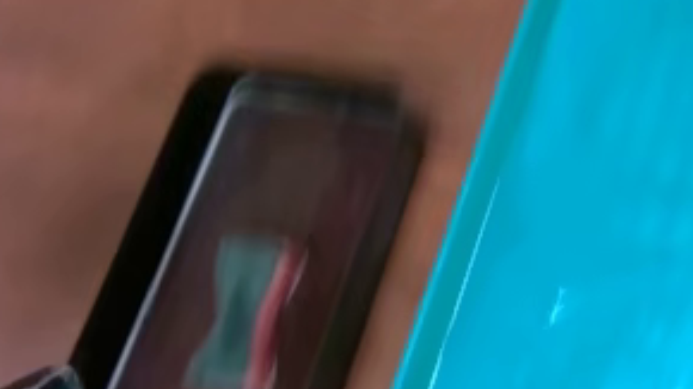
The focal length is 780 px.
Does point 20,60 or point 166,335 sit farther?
point 20,60

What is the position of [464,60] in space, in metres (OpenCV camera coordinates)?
(0.079, -0.089, 0.503)

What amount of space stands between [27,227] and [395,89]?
34.7 cm

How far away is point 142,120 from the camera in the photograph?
654 millimetres

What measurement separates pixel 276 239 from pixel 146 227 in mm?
99

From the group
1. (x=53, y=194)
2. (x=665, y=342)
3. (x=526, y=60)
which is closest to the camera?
(x=665, y=342)

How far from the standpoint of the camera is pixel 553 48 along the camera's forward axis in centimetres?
46.5

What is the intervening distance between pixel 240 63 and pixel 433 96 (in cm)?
17.6

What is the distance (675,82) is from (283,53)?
29.9 cm

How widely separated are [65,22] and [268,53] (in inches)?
10.59

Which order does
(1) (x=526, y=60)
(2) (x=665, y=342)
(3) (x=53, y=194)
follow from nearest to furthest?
(2) (x=665, y=342) < (1) (x=526, y=60) < (3) (x=53, y=194)

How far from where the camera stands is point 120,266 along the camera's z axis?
56.2cm

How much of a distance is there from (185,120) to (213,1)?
136 mm

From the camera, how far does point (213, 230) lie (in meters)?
0.564

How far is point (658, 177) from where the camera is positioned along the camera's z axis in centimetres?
40.4

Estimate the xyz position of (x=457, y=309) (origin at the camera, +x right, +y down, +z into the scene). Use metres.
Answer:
(0.064, 0.065, 0.444)

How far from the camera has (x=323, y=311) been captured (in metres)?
0.492

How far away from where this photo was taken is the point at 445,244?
0.456 meters

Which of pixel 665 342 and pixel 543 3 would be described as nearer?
pixel 665 342

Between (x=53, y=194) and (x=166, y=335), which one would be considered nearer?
(x=166, y=335)

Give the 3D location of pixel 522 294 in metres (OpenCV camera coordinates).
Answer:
(0.098, 0.055, 0.426)

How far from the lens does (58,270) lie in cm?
64.2

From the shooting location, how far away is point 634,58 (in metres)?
0.434
